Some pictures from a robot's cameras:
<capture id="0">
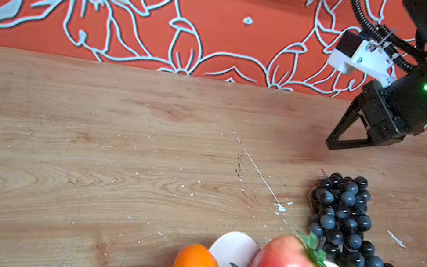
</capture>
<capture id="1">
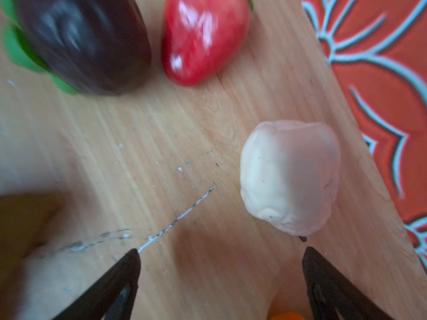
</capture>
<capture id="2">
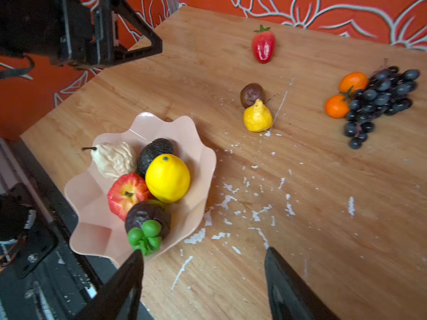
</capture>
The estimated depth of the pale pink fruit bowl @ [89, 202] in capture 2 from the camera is 302 mm.
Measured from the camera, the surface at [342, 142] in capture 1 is 189 mm away.
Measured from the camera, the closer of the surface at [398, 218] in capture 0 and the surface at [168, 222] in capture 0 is the surface at [168, 222] in capture 0.
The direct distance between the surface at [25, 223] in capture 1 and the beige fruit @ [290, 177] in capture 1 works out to 137 mm.
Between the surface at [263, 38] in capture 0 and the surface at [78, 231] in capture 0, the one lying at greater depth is the surface at [263, 38] in capture 0.
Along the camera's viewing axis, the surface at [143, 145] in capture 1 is 133 mm out.
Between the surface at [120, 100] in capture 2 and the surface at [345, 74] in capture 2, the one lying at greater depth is the surface at [120, 100] in capture 2.
